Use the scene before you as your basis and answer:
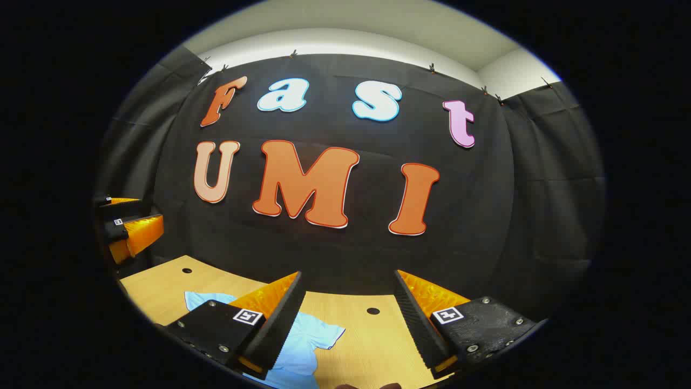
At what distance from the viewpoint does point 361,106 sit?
1.987 feet

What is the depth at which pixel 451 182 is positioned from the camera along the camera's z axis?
62.4 cm

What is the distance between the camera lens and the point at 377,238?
61.6cm

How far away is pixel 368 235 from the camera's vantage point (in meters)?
0.613

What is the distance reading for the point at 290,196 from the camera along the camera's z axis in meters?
0.586

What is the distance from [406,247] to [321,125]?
625 mm

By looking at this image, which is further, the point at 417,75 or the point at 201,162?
the point at 417,75

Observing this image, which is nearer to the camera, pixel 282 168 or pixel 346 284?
pixel 282 168

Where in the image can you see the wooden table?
[162,286]

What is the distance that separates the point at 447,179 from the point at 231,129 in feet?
3.181

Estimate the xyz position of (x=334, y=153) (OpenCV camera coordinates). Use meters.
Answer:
(-0.040, -0.184, 0.592)

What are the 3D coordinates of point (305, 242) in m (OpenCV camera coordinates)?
(-0.149, 0.181, 0.607)

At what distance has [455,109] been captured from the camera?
63.3 cm

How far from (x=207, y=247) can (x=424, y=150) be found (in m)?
1.084

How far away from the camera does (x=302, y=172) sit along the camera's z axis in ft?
1.926

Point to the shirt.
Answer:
(302,346)

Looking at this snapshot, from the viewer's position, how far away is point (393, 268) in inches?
25.18

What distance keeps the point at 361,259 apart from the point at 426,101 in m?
0.846
